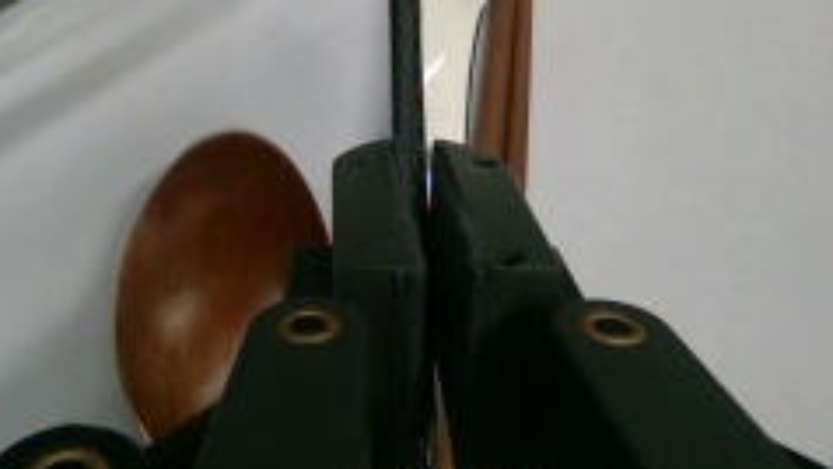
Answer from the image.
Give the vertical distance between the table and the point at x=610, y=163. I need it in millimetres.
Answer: 0 mm
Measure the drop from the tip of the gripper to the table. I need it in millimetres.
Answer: 56 mm
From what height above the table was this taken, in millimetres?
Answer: 153 mm
